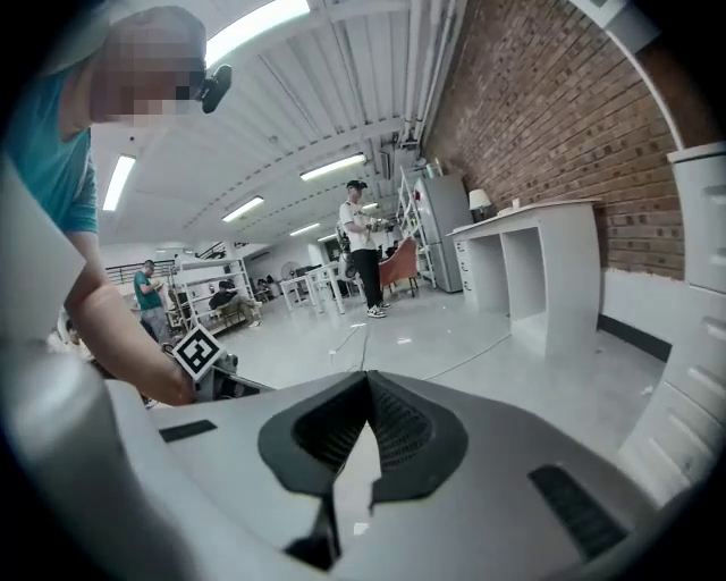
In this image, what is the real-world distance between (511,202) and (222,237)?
6169mm

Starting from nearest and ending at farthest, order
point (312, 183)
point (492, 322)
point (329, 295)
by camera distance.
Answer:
point (492, 322) → point (312, 183) → point (329, 295)

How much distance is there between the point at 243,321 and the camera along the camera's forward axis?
4.049m

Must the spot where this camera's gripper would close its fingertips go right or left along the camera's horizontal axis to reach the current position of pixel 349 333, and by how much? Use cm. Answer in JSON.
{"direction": "left", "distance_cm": 18.8}

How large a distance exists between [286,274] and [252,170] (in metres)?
2.898

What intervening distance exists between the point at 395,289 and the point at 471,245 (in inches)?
80.76

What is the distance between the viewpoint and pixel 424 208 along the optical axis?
81.32 inches

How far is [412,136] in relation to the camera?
2224mm

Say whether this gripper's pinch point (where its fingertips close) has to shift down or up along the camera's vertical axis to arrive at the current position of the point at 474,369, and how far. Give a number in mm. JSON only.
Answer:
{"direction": "down", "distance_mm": 368}

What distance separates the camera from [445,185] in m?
1.835

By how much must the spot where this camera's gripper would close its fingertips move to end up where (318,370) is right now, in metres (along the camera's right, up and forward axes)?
(-0.377, -0.578, 1.121)

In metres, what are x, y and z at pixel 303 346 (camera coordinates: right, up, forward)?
(-0.700, -0.633, 1.756)

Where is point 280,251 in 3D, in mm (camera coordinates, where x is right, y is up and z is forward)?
(-2588, 1086, 4752)

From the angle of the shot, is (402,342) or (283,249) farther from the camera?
(283,249)

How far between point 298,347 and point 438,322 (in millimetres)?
1443

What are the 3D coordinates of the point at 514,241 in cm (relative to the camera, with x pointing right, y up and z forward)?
(81.1, 26.1, 78.0)

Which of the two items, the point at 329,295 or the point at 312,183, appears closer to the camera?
the point at 312,183

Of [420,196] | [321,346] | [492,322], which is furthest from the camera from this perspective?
[420,196]

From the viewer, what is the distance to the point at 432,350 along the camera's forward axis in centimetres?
107.6

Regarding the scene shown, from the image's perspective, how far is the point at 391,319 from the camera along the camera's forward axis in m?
1.838

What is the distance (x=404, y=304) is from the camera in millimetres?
2235

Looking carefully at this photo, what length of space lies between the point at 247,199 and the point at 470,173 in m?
4.114

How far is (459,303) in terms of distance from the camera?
5.503 feet

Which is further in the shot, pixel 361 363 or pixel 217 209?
pixel 217 209

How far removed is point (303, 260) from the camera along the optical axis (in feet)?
16.096

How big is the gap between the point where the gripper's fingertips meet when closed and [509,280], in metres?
1.131

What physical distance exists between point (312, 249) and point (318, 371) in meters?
4.289
